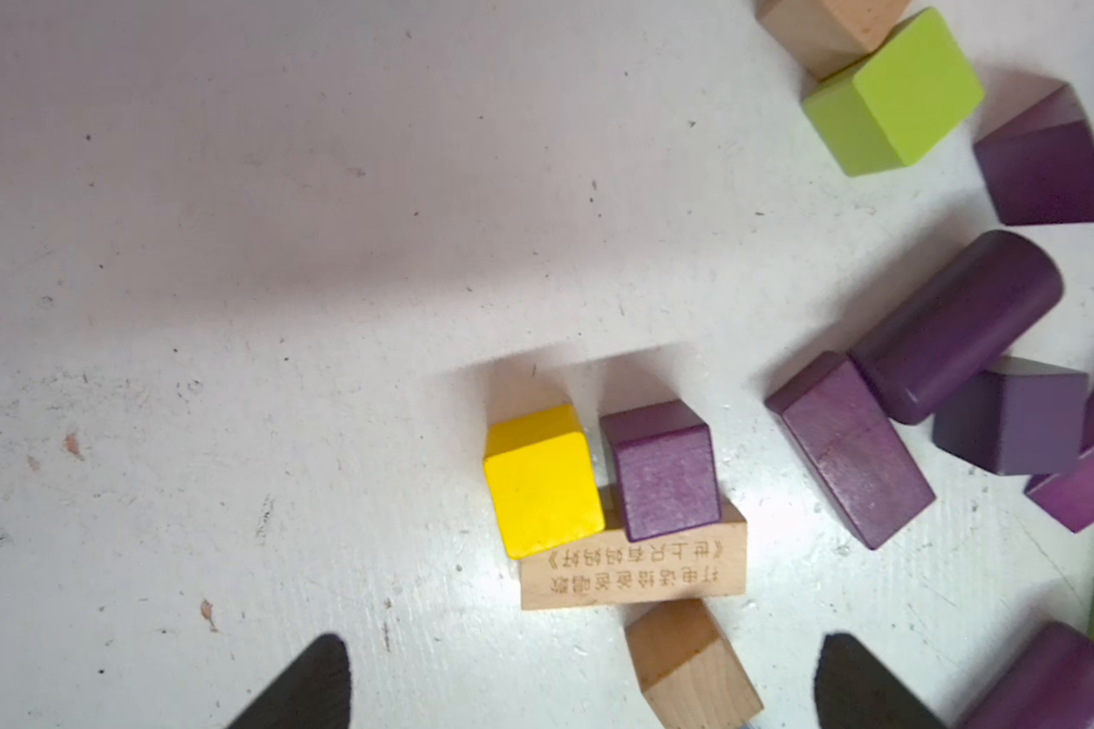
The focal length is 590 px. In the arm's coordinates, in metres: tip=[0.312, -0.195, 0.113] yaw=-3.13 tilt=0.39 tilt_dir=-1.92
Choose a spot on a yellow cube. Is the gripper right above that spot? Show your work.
Yellow cube: at (540, 477)
Where the gripper would land: (546, 505)
Offset right in the image ≈ -0.002 m
Offset up in the image ≈ 0.007 m
Image right, in the arm's axes = (cos(yaw), sin(yaw)) = (cos(-3.13), sin(-3.13)) = (-1.000, -0.012)
Image up, in the arm's axes = (-sin(yaw), cos(yaw)) = (0.012, -1.000)
Move = offset right · image right + offset up · image up = -0.002 · (-1.000, -0.012) + 0.007 · (0.012, -1.000) = (0.002, -0.007) m
Target = tip + move = (0.312, -0.195) + (0.002, -0.007) = (0.314, -0.202) m
Length of the move = √(0.002² + (-0.007)²) = 0.007 m
Lined up (within 0.02 m)? 0.007 < 0.02, so yes
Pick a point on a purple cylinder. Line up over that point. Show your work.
Purple cylinder: at (994, 292)
Where the gripper would land: (546, 505)
Offset right in the image ≈ 0.135 m
Offset up in the image ≈ 0.053 m
Image right, in the arm's axes = (cos(yaw), sin(yaw)) = (cos(-3.13), sin(-3.13)) = (-1.000, -0.012)
Image up, in the arm's axes = (-sin(yaw), cos(yaw)) = (0.012, -1.000)
Move = offset right · image right + offset up · image up = 0.135 · (-1.000, -0.012) + 0.053 · (0.012, -1.000) = (-0.134, -0.055) m
Target = tip + move = (0.312, -0.195) + (-0.134, -0.055) = (0.178, -0.250) m
Length of the move = √((-0.134)² + (-0.055)²) = 0.145 m
Already lined up (within 0.02 m)? 0.145 ≥ 0.02, so no
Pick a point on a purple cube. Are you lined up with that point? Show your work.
Purple cube: at (825, 405)
Where the gripper would land: (546, 505)
Offset right in the image ≈ 0.090 m
Offset up in the image ≈ 0.020 m
Image right, in the arm's axes = (cos(yaw), sin(yaw)) = (cos(-3.13), sin(-3.13)) = (-1.000, -0.012)
Image up, in the arm's axes = (-sin(yaw), cos(yaw)) = (0.012, -1.000)
Move = offset right · image right + offset up · image up = 0.090 · (-1.000, -0.012) + 0.020 · (0.012, -1.000) = (-0.090, -0.021) m
Target = tip + move = (0.312, -0.195) + (-0.090, -0.021) = (0.222, -0.216) m
Length of the move = √((-0.090)² + (-0.021)²) = 0.092 m
Lined up (within 0.02 m)? 0.092 ≥ 0.02, so no
